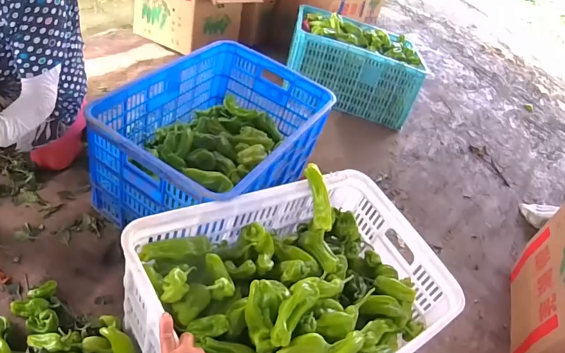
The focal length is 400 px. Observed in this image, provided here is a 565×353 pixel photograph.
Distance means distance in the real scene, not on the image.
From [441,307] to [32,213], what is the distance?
107.7 centimetres

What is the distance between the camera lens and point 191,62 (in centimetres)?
114.8

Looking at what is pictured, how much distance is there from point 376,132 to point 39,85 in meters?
1.370

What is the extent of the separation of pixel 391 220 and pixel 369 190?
0.089 meters

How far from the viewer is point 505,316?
1.138 metres

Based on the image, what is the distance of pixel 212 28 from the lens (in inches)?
69.20

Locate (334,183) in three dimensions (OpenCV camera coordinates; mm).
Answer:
(124, 16, 932)

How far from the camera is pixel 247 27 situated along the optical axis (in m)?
1.986

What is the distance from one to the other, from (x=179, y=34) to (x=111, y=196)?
1.038m

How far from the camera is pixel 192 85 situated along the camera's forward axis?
120.1cm

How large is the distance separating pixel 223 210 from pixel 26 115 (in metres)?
0.453

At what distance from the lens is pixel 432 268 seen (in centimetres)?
83.9

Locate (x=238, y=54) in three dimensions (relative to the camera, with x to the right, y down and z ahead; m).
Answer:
(-0.127, -0.391, 1.217)

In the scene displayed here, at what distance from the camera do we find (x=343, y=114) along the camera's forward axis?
172.0 cm

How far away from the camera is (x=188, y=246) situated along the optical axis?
70.4 cm

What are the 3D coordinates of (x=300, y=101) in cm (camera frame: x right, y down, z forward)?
(6.1, -23.6, 124.6)

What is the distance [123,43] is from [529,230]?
7.066ft

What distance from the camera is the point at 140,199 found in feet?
2.855
